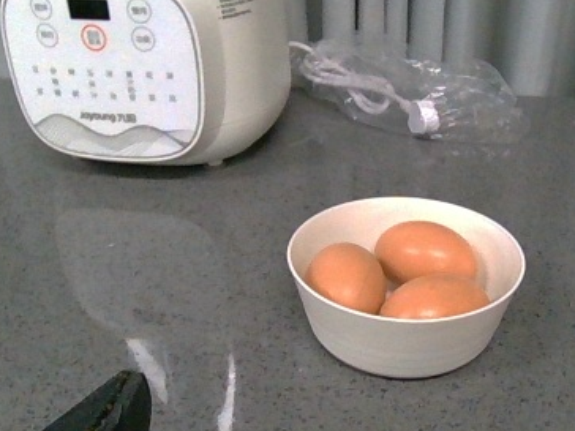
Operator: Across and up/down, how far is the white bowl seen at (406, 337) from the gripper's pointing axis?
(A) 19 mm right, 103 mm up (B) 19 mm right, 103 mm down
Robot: B
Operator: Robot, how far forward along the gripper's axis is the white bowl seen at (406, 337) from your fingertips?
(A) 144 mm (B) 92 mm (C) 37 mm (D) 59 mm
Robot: A
